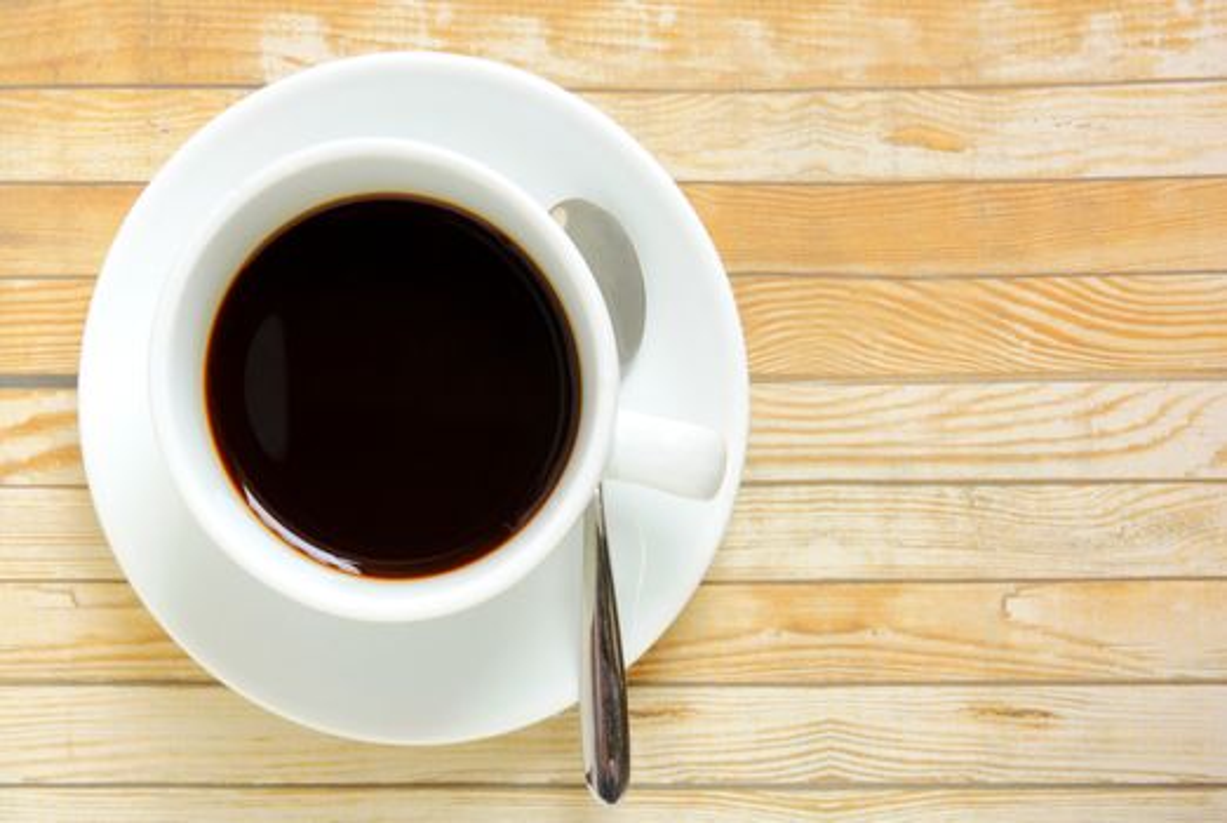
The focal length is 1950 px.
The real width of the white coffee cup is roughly 0.092 m.
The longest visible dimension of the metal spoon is 0.129 m.
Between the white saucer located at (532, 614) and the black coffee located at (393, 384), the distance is 0.062 m.
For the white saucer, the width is 0.148 m.
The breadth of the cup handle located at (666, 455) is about 0.014 m.
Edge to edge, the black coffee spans 0.076 m.
